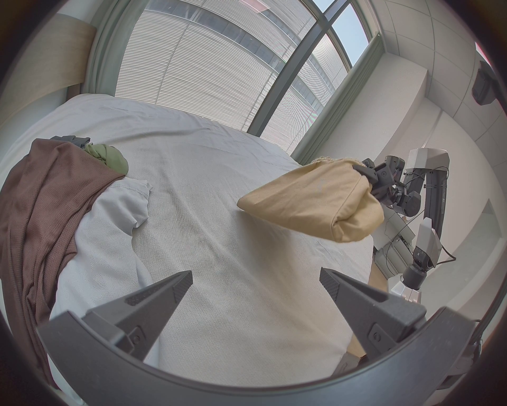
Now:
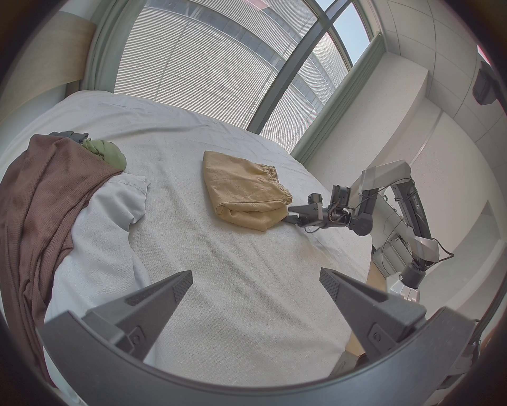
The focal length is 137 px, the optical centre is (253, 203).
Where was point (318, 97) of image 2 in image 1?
[318, 98]
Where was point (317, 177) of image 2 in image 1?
hidden
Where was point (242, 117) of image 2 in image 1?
[242, 120]
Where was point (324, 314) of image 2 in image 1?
[325, 316]
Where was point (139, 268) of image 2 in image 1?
[142, 272]
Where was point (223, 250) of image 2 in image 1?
[224, 253]
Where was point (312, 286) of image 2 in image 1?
[313, 288]
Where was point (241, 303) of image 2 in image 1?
[243, 305]
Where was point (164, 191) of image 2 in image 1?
[166, 195]
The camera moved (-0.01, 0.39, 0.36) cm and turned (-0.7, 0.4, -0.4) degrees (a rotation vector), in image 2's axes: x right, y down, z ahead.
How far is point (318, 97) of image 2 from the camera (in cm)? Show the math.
Same point in image 1: (318, 98)
Lens distortion: too large to triangulate
Depth ≈ 133.5 cm
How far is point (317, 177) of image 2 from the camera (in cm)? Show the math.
Same point in image 1: hidden, so can't triangulate
Depth ≈ 193.9 cm
